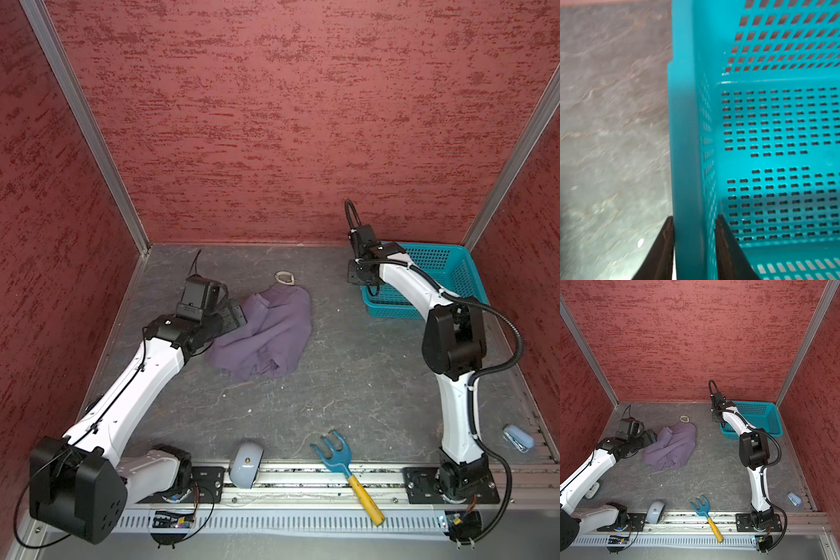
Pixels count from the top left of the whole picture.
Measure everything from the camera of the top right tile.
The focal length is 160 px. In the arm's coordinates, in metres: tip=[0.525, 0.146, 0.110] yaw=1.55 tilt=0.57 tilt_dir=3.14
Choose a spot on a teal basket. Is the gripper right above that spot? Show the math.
Teal basket: pixel (684, 121)
Where the gripper would land: (691, 225)
Error right in the picture ≈ -0.003 m
Error up in the picture ≈ 0.056 m
Picture right, in the arm's axes = (cos(yaw), sin(yaw)) = (cos(1.55), sin(1.55)) = (0.021, 1.000)
Picture up, in the arm's axes = (-sin(yaw), cos(yaw)) = (-1.000, 0.021)
Move = error right * picture right + error up * picture up = -0.003 * (0.021, 1.000) + 0.056 * (-1.000, 0.021) = (-0.056, -0.002) m
New position = tip + move = (0.525, 0.146) + (-0.056, -0.002) = (0.469, 0.144) m
Length of the move = sqrt((-0.056)^2 + (-0.002)^2) = 0.056 m
Lined up (within 0.02 m)? 0.056 >= 0.02, so no
